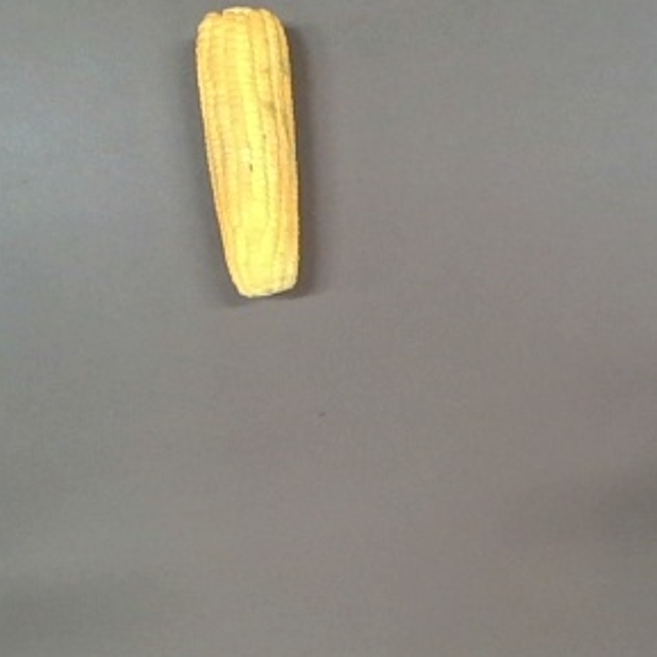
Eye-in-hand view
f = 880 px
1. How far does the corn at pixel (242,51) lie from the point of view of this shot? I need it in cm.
46.3 cm
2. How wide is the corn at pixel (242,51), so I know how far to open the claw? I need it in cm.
4.8 cm
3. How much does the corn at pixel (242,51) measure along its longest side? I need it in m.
0.153 m
